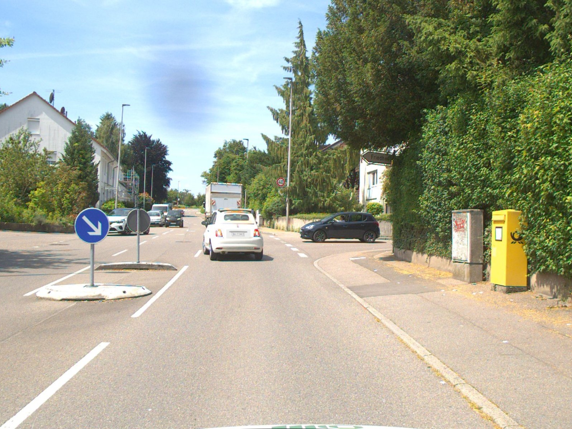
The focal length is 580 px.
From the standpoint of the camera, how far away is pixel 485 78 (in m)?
9.94

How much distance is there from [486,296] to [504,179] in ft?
6.66

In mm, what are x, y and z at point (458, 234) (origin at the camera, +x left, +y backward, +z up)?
(-3440, -11474, -380)

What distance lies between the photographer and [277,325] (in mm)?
7770

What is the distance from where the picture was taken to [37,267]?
14960mm

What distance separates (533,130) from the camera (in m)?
8.91

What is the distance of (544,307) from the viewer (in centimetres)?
820

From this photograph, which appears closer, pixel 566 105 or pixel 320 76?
pixel 566 105

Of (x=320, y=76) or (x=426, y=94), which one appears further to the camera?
(x=320, y=76)

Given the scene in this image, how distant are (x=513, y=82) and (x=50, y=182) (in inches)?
1288

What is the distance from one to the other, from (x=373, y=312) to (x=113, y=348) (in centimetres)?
395

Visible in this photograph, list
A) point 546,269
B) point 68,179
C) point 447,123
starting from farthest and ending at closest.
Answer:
point 68,179 > point 447,123 > point 546,269

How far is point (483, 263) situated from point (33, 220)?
91.0 feet

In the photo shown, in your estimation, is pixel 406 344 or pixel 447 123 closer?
pixel 406 344

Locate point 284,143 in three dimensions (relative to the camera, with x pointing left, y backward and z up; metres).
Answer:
(0.10, -46.12, 5.39)

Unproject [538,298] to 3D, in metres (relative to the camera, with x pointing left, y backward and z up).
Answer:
(-3.86, -8.82, -1.22)

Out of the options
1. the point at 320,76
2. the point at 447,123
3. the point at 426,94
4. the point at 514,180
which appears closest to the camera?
the point at 514,180

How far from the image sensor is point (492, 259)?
10451 mm

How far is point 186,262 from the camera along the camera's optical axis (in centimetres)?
1673

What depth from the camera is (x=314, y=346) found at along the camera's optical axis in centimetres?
658

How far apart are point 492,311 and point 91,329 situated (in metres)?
5.41

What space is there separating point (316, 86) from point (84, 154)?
25428mm

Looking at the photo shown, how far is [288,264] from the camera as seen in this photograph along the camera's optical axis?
54.3 ft
